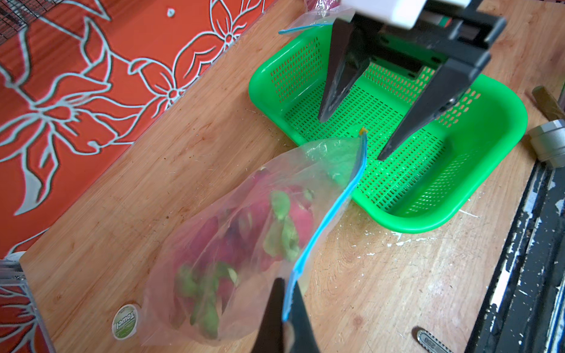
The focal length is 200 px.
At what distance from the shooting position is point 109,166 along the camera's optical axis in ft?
1.643

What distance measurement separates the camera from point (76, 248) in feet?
1.389

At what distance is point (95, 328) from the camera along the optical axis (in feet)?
1.166

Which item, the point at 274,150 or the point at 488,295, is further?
the point at 274,150

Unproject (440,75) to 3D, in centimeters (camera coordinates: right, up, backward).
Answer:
(10.8, 6.5, -13.7)

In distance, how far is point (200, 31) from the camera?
0.528 metres

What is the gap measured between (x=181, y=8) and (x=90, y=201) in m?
0.466

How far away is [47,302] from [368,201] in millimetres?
600

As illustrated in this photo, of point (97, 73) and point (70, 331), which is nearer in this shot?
point (70, 331)

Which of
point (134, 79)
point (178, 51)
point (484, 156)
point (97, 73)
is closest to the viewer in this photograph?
point (484, 156)

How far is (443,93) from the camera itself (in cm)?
13.8

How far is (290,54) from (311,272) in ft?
1.236

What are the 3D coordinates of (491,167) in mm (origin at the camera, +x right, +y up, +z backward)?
(255, 10, -247)

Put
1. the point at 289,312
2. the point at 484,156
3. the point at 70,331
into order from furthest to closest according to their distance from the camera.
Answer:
the point at 70,331
the point at 484,156
the point at 289,312

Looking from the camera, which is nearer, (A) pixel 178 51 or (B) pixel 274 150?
(B) pixel 274 150

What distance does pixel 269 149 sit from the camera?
0.429 m

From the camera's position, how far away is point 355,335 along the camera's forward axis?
0.942ft

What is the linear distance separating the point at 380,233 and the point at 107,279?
1.633ft

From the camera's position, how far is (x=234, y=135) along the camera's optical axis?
1.515 ft

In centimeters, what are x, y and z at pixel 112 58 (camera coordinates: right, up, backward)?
(-35.0, 22.6, -41.6)

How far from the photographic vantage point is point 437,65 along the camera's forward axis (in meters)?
0.151

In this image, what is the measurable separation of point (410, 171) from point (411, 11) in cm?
31.4

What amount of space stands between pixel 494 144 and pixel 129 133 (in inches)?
27.58
